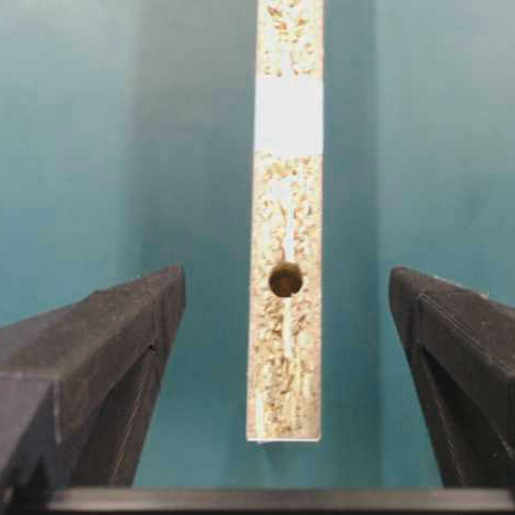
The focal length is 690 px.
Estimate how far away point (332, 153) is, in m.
0.21
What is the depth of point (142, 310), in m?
0.12
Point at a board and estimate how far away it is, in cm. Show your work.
Position in the image: (286, 370)
Edge pixels: (252, 220), (321, 221)
Size in the image = sqrt((321 - 252)**2 + (221 - 220)**2) = 69 px
Real size ~ 1.6 cm
Depth = focal length * real size / size in the image = 690 * 1.6 / 69 = 16.0 cm
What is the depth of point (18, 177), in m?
0.21
